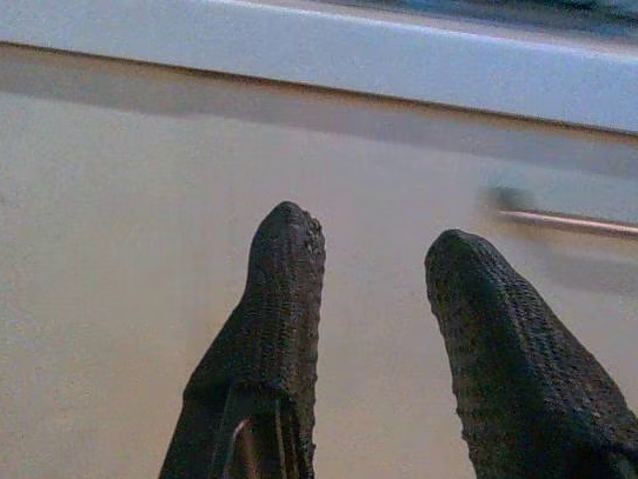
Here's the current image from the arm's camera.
how far between the surface at <88, 412> and the surface at <522, 333>
Give it in inches. About 18.2 inches, straight-line.
how far between the surface at <476, 192> and the surface at <347, 72>
Give it in inches. About 3.9 inches, straight-line.
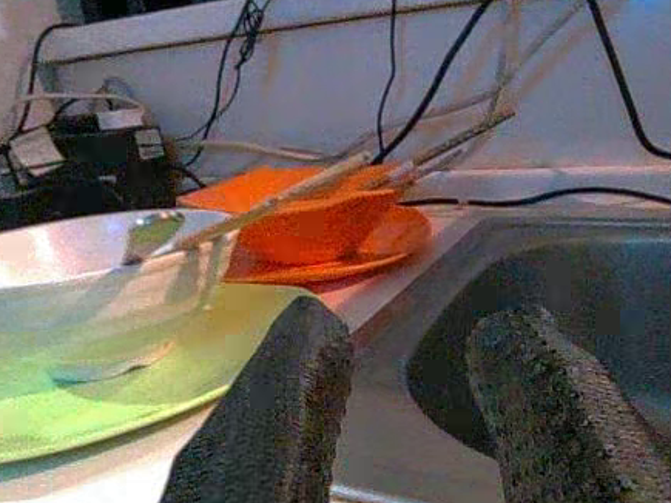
how far between the surface at <210, 107> and the surface at <71, 377>
Give it in inches. About 19.2 inches, straight-line.
how far between the surface at <281, 381> and the surface at <124, 27>
Give it in inches. About 30.6 inches, straight-line.
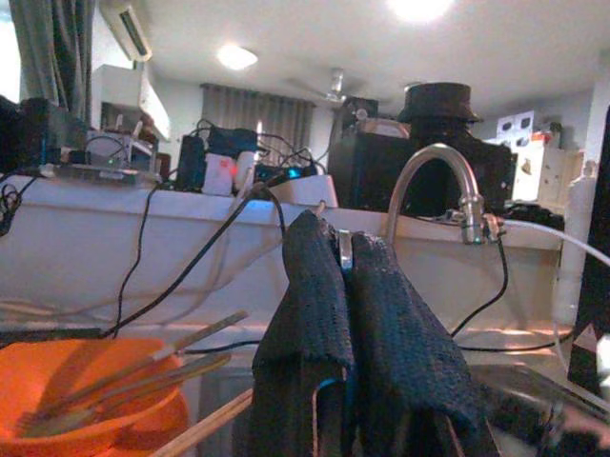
how far between the surface at <513, 224> and the surface at <320, 169>
Give it in inches. About 10.3 inches, straight-line.
how far between the surface at <36, 281> and the surface at <382, 258>
Give it in inches. About 21.2 inches, straight-line.
